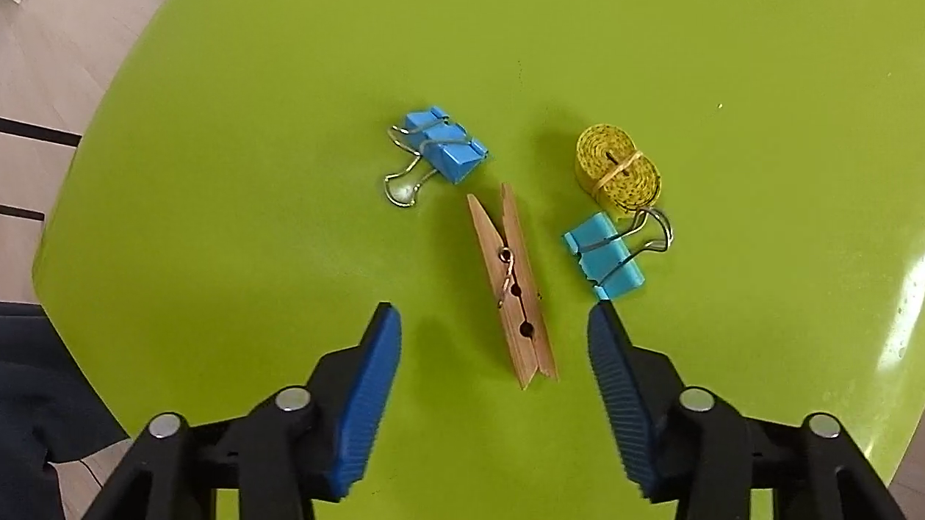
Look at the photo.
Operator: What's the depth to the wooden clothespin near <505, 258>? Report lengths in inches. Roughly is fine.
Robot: The depth is 5 inches.
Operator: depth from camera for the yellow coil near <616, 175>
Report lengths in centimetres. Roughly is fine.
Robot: Somewhere near 13 centimetres.
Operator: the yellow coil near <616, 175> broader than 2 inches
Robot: No.
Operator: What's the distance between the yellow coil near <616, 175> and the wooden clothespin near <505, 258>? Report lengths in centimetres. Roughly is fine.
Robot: Roughly 4 centimetres in a straight line.
